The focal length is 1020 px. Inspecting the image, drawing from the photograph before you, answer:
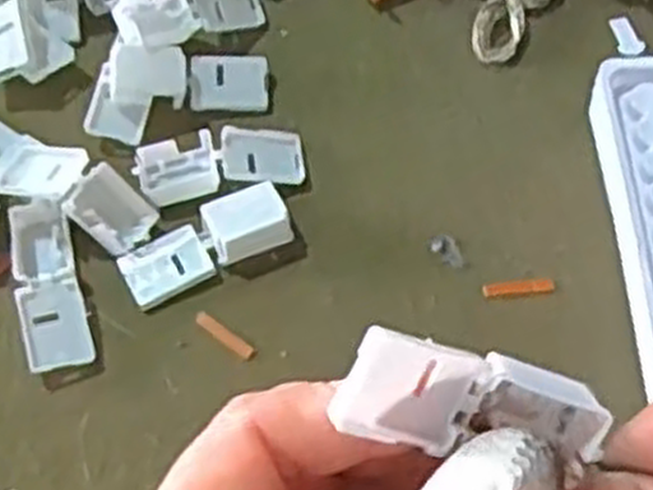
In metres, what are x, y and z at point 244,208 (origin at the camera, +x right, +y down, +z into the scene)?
(-0.026, -0.011, 0.320)

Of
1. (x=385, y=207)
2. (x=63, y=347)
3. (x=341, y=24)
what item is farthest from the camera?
(x=341, y=24)

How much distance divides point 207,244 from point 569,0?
16.6 cm

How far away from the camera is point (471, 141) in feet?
1.148

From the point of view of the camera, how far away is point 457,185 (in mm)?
342

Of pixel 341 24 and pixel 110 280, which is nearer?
pixel 110 280

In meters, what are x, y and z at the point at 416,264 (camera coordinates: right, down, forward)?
(0.029, 0.006, 0.326)

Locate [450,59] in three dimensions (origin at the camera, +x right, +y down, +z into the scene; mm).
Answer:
(44, -66, 366)

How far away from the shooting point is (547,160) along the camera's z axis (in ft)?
1.131

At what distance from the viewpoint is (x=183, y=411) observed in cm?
30.4

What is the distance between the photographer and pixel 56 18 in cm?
37.0

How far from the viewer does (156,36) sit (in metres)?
0.345

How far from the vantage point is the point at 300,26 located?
14.77 inches

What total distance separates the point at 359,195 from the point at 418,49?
0.217ft

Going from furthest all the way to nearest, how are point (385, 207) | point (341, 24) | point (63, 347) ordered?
point (341, 24), point (385, 207), point (63, 347)

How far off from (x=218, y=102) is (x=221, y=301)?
0.246 feet

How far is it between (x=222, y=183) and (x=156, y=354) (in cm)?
6.2

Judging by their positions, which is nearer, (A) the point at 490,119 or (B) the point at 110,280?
(B) the point at 110,280

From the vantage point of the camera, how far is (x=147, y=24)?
0.344 m

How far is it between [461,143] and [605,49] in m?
0.067

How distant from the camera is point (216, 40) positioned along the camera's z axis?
37.1 cm

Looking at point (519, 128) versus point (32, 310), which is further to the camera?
point (519, 128)

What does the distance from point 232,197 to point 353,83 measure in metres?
0.071
